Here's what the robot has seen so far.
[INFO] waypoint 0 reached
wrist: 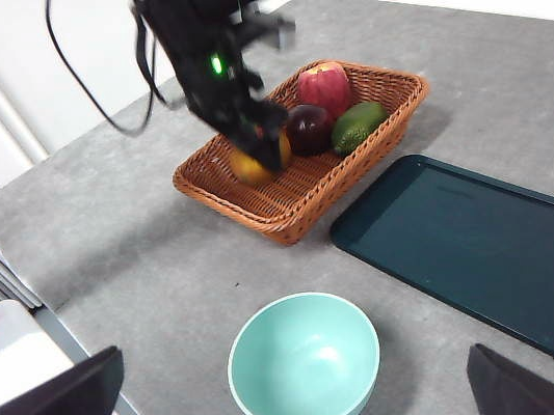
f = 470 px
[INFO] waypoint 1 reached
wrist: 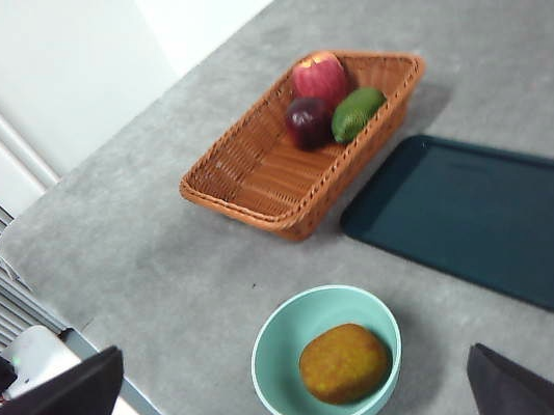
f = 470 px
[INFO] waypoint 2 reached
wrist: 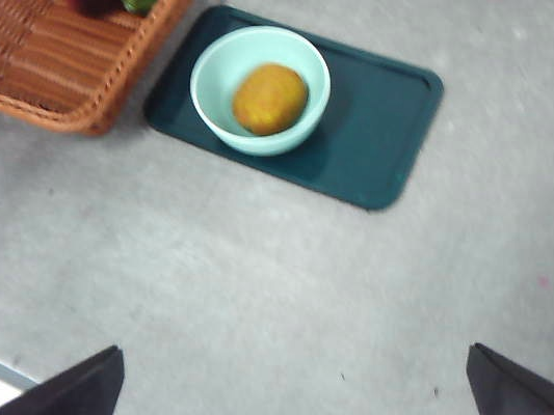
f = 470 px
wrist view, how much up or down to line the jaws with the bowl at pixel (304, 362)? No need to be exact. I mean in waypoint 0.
Just 17 centimetres down.
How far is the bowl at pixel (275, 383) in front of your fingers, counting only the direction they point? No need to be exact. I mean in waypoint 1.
Estimated 21 centimetres.
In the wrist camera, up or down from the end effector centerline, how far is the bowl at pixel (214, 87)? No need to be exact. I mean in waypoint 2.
Approximately 5 centimetres up.
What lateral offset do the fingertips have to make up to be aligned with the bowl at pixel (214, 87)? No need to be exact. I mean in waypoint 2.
Something like 7 centimetres to the left.
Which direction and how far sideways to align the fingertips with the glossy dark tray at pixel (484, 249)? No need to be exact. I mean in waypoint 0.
Probably 18 centimetres to the right.
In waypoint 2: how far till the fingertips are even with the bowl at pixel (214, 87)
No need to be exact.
35 centimetres.
